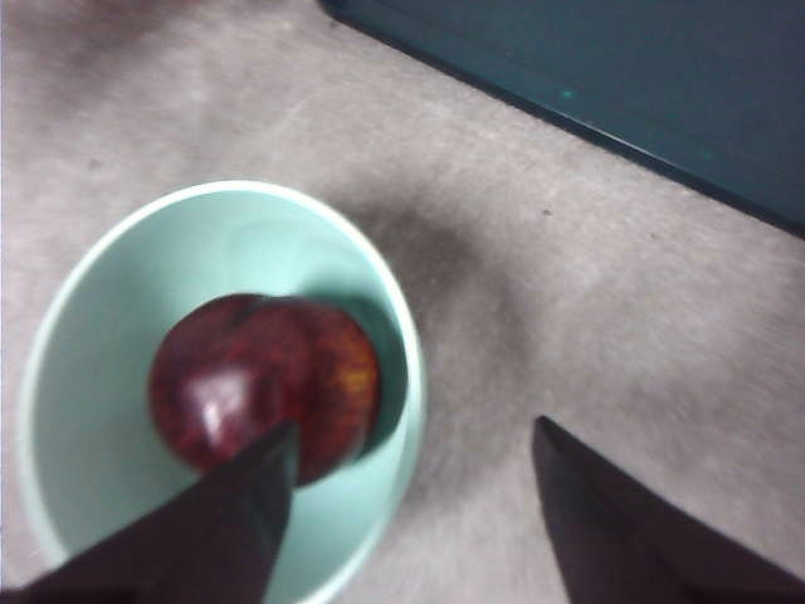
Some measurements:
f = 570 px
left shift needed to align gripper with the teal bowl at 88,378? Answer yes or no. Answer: yes
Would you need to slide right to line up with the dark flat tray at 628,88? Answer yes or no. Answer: yes
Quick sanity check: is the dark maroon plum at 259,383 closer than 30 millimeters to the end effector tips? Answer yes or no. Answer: no
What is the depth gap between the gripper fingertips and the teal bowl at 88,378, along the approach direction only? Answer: 49 millimeters
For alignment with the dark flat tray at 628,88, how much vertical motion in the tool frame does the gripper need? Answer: up: 69 millimeters
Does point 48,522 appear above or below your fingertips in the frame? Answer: below
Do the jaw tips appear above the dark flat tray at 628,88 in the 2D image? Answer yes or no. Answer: no
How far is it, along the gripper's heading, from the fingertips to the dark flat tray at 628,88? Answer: 97 millimeters
